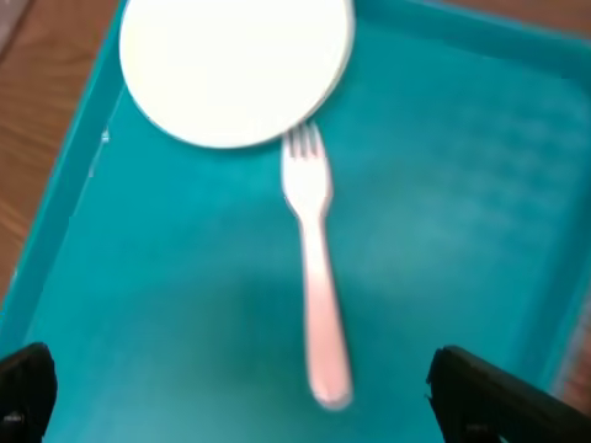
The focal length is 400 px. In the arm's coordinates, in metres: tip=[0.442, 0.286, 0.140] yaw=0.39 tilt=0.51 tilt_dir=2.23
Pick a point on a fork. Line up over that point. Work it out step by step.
Fork: at (308, 186)
Spot straight below the gripper: (279, 294)
Offset right in the image ≈ 0.017 m
Offset up in the image ≈ 0.062 m
Image right, in the arm's axes = (cos(yaw), sin(yaw)) = (cos(0.39), sin(0.39)) = (0.925, 0.380)
Image up, in the arm's axes = (-sin(yaw), cos(yaw)) = (-0.380, 0.925)
Move = offset right × image right + offset up × image up = 0.017 × (0.925, 0.380) + 0.062 × (-0.380, 0.925) = (-0.008, 0.064) m
Goal = tip + move = (0.442, 0.286) + (-0.008, 0.064) = (0.434, 0.350) m
Distance to move = √((-0.008)² + 0.064²) = 0.064 m
Lined up already (within 0.02 m)? 0.064 ≥ 0.02, so no
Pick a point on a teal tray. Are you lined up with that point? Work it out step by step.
Teal tray: at (477, 118)
Spot straight below the gripper: (279, 294)
Offset right in the image ≈ 0.111 m
Offset up in the image ≈ 0.100 m
Image right, in the arm's axes = (cos(yaw), sin(yaw)) = (cos(0.39), sin(0.39)) = (0.925, 0.380)
Image up, in the arm's axes = (-sin(yaw), cos(yaw)) = (-0.380, 0.925)
Move = offset right × image right + offset up × image up = 0.111 × (0.925, 0.380) + 0.100 × (-0.380, 0.925) = (0.065, 0.135) m
Goal = tip + move = (0.442, 0.286) + (0.065, 0.135) = (0.507, 0.421) m
Distance to move = √(0.065² + 0.135²) = 0.150 m
Lined up (within 0.02 m)? 0.150 ≥ 0.02, so no
